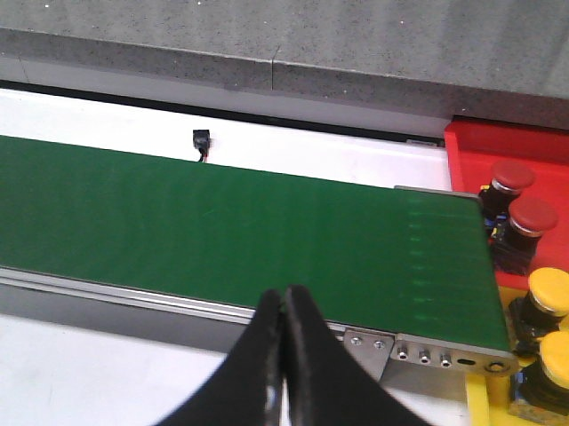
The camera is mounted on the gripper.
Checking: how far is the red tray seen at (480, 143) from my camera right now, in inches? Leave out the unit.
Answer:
21.3
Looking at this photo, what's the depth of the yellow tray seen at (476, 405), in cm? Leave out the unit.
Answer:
30.4
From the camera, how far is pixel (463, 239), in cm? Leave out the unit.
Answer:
35.9
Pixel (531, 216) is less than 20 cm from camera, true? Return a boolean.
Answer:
False
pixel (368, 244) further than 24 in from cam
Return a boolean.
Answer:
False
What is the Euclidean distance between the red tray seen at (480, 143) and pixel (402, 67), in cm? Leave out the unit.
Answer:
13.6
